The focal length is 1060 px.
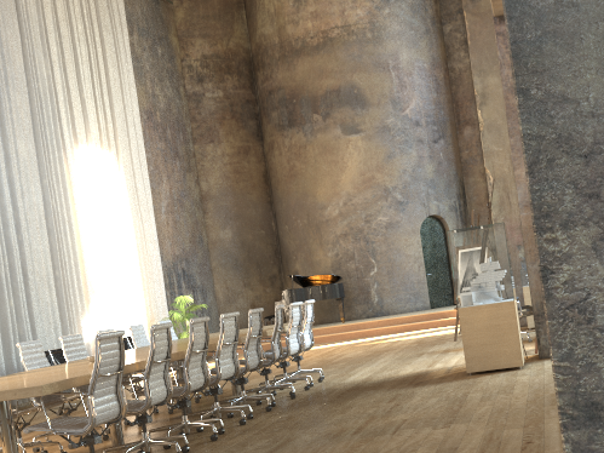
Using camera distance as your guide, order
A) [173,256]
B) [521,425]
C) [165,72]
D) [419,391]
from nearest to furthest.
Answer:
[521,425]
[419,391]
[173,256]
[165,72]

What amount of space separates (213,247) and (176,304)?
3.34m

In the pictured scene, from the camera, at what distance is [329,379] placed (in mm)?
13185

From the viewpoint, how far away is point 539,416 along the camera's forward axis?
739 centimetres

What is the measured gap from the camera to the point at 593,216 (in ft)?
14.2

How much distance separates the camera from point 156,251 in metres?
22.8

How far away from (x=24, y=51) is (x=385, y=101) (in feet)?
33.6

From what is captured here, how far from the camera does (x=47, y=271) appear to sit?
17772 millimetres

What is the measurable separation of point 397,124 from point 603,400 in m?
22.1

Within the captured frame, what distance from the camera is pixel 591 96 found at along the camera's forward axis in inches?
171

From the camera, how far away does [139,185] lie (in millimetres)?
22544

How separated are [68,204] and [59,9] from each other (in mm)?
3788

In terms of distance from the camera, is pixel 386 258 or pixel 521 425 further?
pixel 386 258

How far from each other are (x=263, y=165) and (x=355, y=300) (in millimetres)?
4740

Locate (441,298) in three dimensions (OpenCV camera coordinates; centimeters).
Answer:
(346, 179, 2627)

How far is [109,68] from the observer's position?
2203cm

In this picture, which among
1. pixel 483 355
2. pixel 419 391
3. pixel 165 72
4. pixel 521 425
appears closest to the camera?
pixel 521 425

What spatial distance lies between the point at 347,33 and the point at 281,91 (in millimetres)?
2223

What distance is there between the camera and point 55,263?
59.3ft

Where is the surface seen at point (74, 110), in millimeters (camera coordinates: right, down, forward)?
(-4151, -2084, 19839)

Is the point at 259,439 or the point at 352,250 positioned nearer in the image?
the point at 259,439

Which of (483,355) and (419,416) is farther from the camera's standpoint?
(483,355)

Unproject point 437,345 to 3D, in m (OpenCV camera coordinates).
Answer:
(2.16, 1.90, 16.82)
